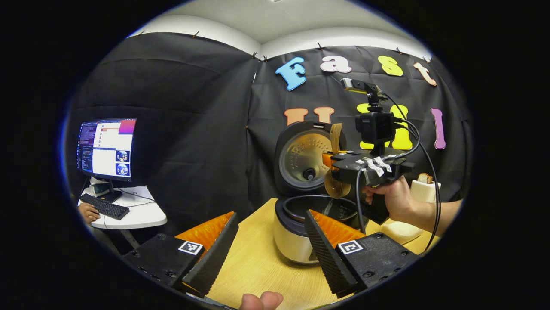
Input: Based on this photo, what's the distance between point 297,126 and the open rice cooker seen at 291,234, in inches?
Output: Close to 11 inches.
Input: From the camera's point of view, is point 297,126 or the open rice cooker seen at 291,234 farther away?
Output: It would be point 297,126.
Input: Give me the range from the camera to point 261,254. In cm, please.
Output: Approximately 29 centimeters.
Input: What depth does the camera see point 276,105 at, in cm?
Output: I'd say 87 centimeters.
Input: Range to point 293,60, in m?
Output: Looks like 0.81 meters.
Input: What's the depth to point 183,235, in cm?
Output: Looks like 7 centimeters.
